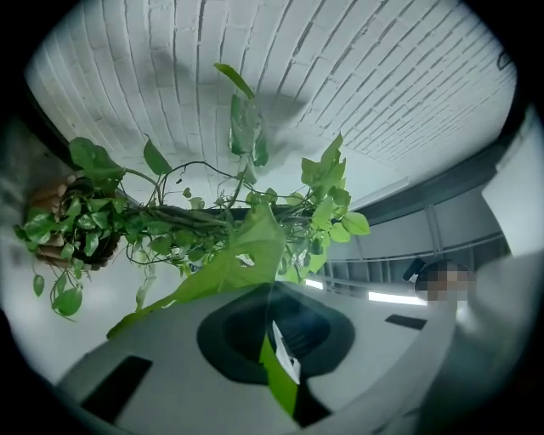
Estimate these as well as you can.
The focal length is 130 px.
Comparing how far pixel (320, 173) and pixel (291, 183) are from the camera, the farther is pixel (291, 183).
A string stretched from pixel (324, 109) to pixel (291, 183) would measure 618 millimetres.
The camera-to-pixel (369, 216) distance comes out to 2128 millimetres.
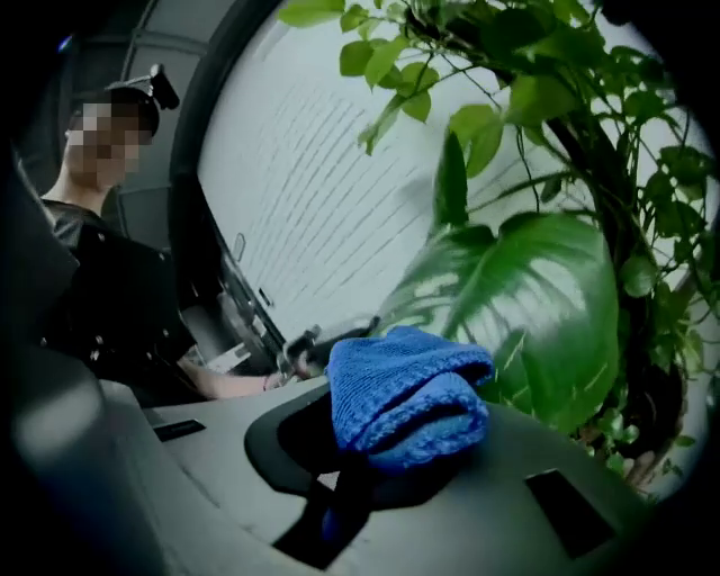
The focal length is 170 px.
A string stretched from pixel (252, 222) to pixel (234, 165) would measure 516 millimetres.
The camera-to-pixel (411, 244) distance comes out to 639 millimetres.
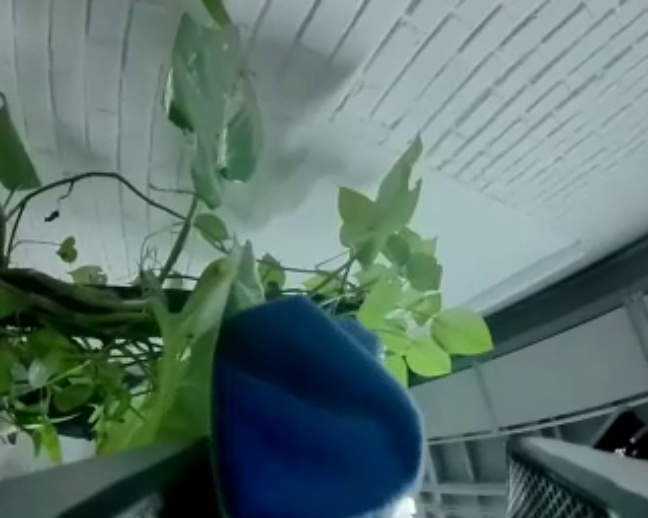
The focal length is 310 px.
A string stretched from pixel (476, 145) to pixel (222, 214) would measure 701 millimetres.
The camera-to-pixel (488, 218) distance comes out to 1038 millimetres.
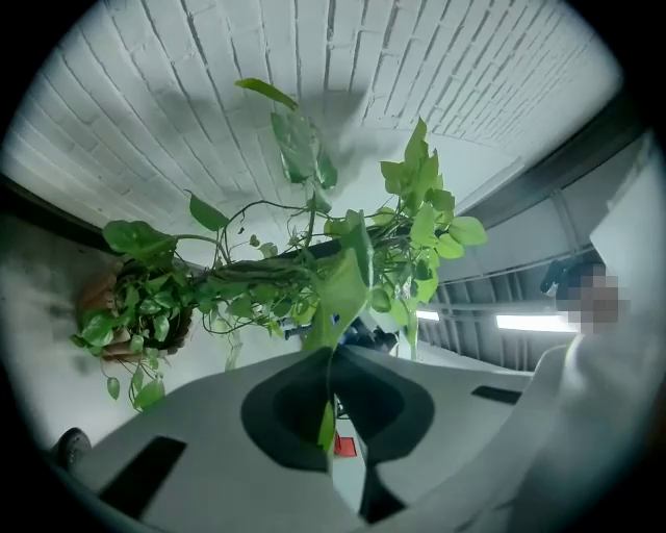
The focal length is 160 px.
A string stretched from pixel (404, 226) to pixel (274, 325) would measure 620 millimetres.
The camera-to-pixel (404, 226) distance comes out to 557 millimetres.
